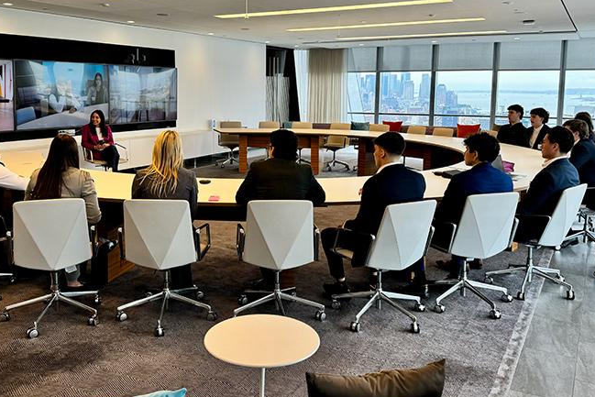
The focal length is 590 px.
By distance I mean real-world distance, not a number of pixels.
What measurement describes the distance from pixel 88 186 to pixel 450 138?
6.71 m

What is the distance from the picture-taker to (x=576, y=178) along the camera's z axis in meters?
4.89

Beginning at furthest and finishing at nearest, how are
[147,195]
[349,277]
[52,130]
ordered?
[52,130] > [349,277] > [147,195]

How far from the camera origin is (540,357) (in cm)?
368

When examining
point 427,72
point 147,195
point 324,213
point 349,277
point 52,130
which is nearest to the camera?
point 147,195

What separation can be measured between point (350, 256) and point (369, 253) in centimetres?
20

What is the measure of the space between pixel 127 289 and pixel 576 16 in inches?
308

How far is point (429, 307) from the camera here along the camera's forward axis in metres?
4.47

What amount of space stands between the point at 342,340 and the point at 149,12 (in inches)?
255

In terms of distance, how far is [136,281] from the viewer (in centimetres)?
486

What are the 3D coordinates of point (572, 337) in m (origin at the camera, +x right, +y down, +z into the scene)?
(1.79, 0.91, 3.96)

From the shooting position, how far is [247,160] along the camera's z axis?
39.7 feet

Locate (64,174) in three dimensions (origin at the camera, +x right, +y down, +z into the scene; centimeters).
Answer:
(-164, -17, 405)

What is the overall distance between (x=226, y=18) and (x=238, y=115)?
15.2 feet

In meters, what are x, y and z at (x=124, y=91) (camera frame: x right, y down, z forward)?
(-3.16, -1.96, 10.48)

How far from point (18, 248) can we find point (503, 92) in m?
13.3

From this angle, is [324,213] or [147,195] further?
[324,213]

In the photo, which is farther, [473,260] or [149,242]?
[473,260]

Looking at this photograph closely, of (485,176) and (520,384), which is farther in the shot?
(485,176)

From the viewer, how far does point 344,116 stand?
16.6m

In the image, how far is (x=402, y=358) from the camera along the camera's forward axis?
12.0 feet

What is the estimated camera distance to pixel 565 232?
469 cm

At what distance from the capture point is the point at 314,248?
3.99 meters
